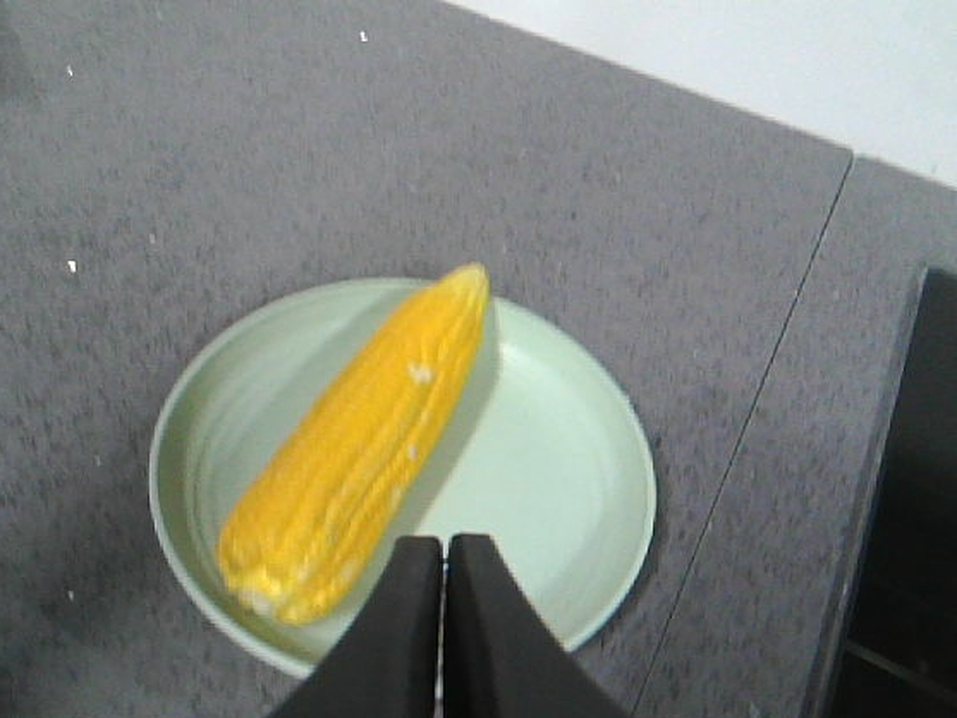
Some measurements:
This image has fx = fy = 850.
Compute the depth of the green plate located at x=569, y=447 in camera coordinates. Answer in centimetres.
The depth is 36.6 cm.

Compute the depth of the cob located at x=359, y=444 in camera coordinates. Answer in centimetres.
The depth is 30.9 cm.

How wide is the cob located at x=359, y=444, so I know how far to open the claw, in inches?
Just about 1.9 in.

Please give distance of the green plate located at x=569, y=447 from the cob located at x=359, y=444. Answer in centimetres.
roughly 10.2 cm

